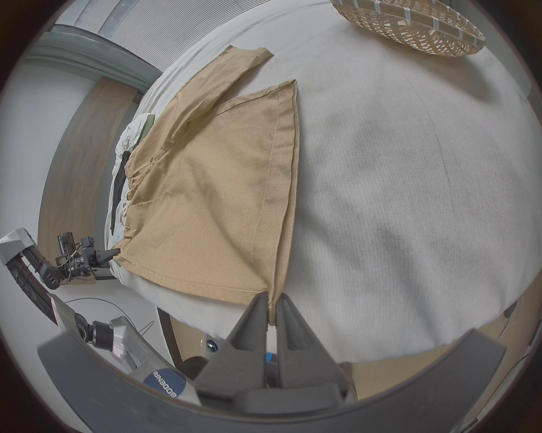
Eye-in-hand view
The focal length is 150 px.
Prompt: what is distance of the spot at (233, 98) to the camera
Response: 17.7 centimetres

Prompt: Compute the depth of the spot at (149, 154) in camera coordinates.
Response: 27.1 centimetres

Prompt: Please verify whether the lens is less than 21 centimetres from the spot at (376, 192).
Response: yep

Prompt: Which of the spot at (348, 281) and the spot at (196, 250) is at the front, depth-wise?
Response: the spot at (348, 281)

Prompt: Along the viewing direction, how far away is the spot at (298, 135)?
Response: 12.4 centimetres

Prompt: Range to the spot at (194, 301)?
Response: 18.0 centimetres

